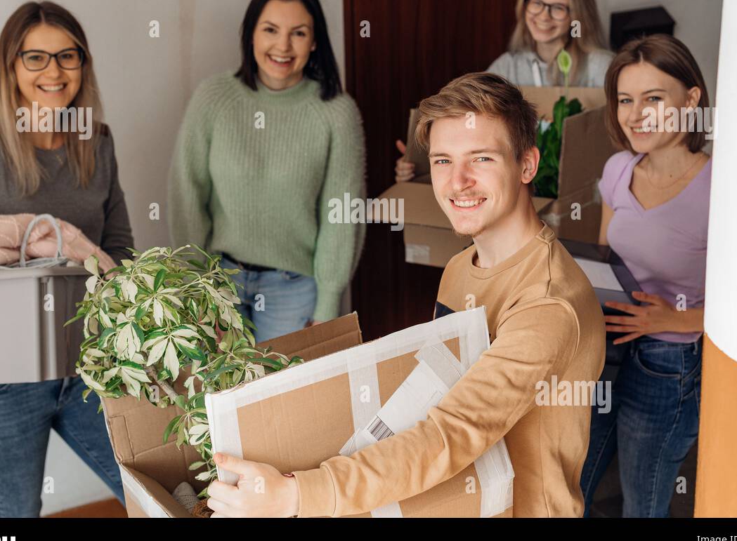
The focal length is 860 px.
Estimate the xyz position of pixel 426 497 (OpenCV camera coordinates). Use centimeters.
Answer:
(8, 30, 115)

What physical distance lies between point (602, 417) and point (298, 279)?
36.3 inches

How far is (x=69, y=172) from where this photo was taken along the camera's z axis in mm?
2115

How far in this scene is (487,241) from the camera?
1441mm

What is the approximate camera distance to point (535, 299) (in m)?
1.26

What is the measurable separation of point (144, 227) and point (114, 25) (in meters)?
0.63

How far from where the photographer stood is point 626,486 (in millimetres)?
2069

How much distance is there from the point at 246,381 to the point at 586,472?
3.87 feet

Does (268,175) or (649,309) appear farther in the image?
(268,175)

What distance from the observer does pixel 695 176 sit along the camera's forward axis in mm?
1904

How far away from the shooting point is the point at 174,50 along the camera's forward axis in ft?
8.82

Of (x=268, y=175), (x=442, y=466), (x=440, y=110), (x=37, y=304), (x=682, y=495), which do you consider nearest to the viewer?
(x=442, y=466)

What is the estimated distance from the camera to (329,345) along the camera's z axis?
4.57 ft

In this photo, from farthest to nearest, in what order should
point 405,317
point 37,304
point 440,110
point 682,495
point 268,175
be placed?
1. point 405,317
2. point 682,495
3. point 268,175
4. point 37,304
5. point 440,110

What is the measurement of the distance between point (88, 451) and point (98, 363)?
0.79 meters

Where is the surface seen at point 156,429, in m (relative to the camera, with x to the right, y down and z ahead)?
(-0.33, 0.25, 1.34)

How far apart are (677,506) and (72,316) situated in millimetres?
2006

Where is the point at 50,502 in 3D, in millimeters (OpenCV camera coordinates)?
(-1009, 736, 2741)

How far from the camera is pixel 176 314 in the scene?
4.03ft

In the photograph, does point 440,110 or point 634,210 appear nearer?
point 440,110

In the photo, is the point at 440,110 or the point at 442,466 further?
the point at 440,110

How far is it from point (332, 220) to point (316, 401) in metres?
1.31

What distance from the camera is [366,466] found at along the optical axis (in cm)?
110
